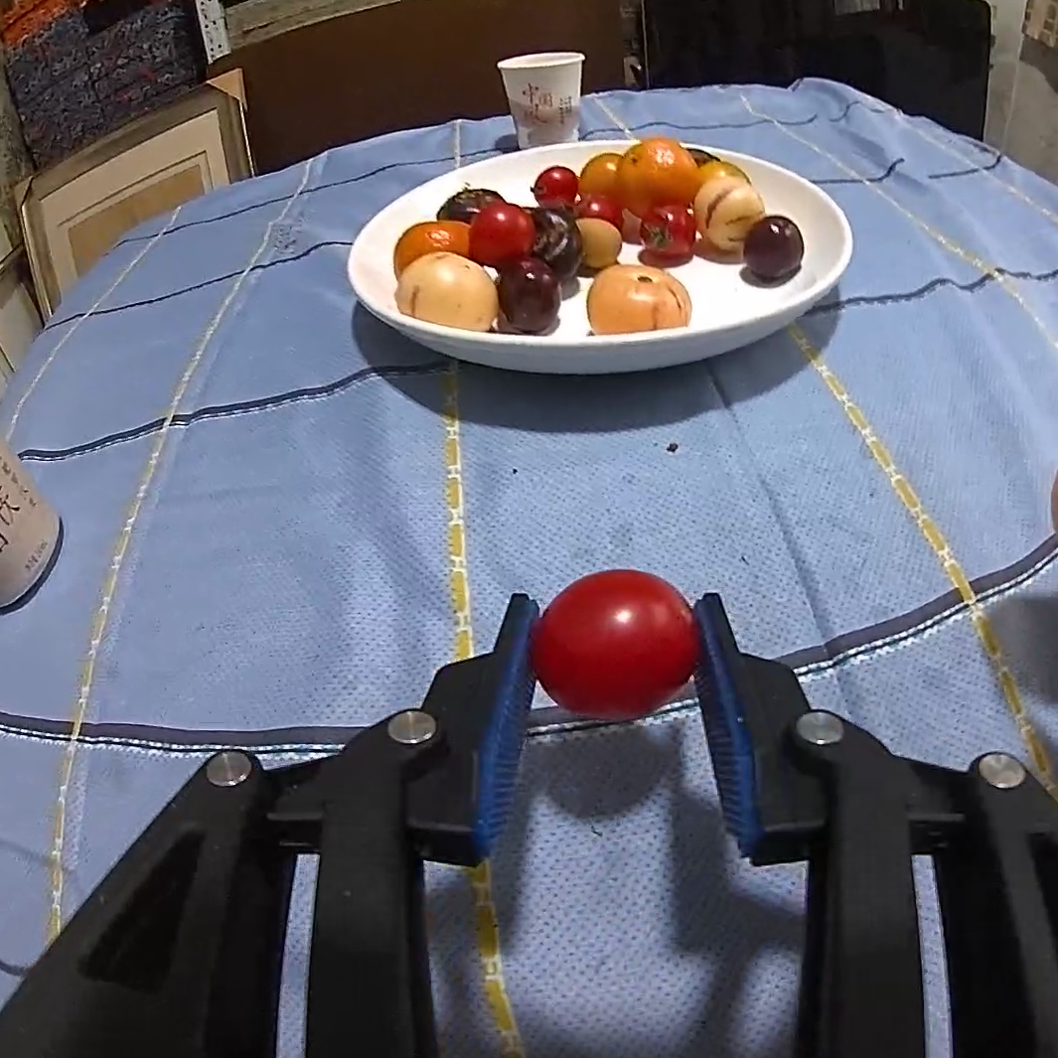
If someone said the red tomato at [613, 649] is nearer the camera than the paper cup, would they be right or wrong? right
Which wording, farther from or closer to, turns 'the red tomato at [613, 649] is ___ the lens than the paper cup' into an incorrect statement? farther from
